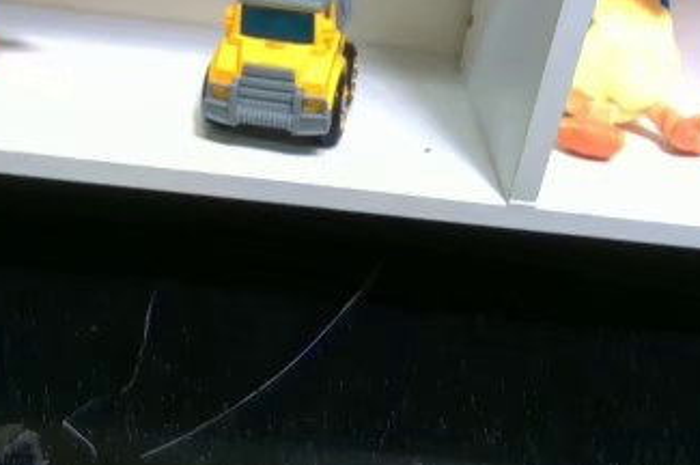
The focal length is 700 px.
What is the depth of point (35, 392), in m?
0.30
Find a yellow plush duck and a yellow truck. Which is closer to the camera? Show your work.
Yellow plush duck: at (625, 78), depth: about 34.3 cm
Yellow truck: at (281, 69), depth: about 28.9 cm
Comparison: 28.9 < 34.3
Closer to the camera: yellow truck
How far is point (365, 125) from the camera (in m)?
0.35
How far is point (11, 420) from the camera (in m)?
0.29
